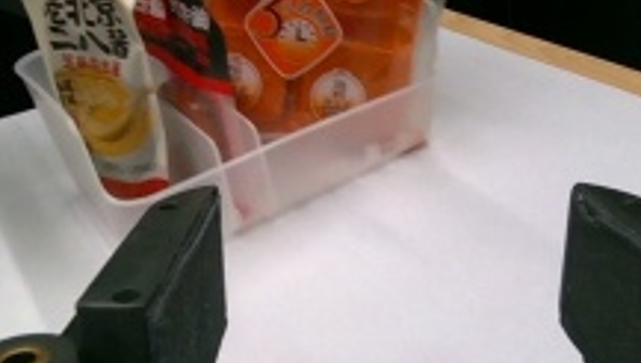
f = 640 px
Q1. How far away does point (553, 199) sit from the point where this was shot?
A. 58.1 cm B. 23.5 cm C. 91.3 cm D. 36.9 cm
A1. D

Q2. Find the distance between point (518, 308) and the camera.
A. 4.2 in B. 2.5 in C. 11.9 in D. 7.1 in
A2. C

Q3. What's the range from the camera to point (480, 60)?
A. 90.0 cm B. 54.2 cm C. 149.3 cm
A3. B

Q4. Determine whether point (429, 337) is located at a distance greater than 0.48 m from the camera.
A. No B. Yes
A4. A

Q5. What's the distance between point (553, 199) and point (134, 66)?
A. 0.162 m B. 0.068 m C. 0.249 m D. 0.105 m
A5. C

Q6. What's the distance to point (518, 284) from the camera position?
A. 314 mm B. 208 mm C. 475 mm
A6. A

